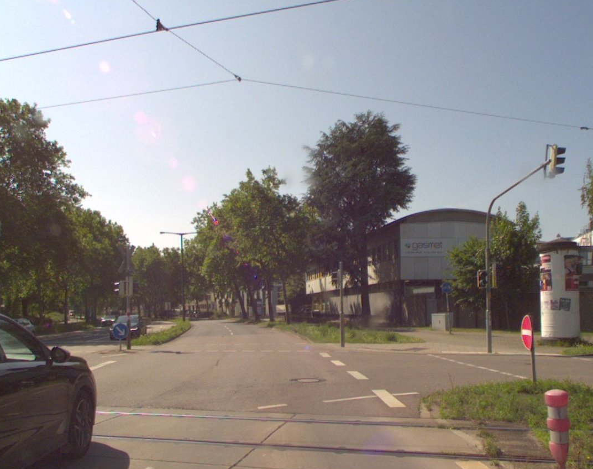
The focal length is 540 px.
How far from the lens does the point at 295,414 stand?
25.3ft

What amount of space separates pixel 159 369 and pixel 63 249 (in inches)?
1283

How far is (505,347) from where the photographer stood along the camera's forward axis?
20.9 meters

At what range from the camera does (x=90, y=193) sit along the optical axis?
43358 millimetres

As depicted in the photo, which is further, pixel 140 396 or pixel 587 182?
pixel 587 182

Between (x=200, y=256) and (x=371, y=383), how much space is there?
6731 centimetres

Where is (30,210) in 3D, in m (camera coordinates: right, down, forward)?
(-18.54, -1.61, 36.73)

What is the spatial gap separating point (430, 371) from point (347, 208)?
41160mm

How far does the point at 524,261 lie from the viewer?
3318 centimetres

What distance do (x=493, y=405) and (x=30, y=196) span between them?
4116cm

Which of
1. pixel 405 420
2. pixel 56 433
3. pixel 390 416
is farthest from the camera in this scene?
pixel 390 416

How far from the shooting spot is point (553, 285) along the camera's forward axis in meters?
22.2

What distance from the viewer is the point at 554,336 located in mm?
21930

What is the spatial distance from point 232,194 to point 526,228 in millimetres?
21572

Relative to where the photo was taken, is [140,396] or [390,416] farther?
[140,396]

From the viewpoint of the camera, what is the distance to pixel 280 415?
25.0ft

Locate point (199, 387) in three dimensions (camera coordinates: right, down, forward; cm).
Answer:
(-192, 293, 1006)

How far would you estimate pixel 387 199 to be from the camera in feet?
144

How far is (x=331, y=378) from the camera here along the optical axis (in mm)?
11068

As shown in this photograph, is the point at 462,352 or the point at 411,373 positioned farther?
the point at 462,352

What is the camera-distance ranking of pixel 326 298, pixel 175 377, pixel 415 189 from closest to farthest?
pixel 175 377 < pixel 415 189 < pixel 326 298

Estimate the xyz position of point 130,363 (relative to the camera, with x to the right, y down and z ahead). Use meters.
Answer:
(-4.74, 3.59, 14.61)

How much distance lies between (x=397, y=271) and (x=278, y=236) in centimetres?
1132
